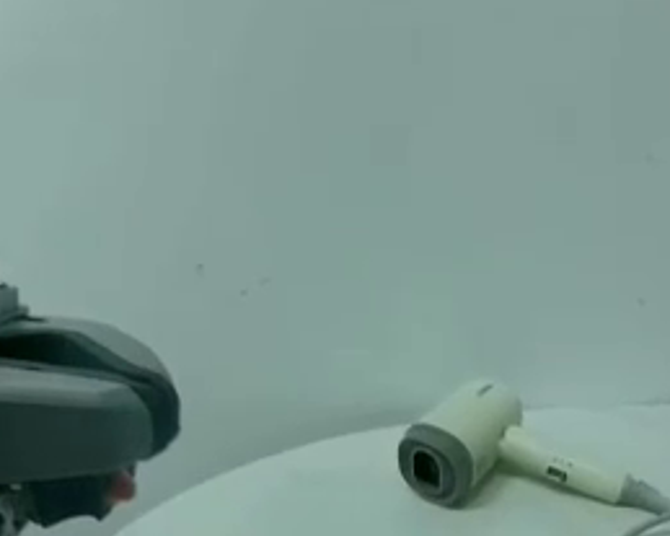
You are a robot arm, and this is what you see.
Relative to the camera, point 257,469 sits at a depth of 405 millimetres.
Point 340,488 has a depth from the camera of 338 millimetres.
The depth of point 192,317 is 531 millimetres.
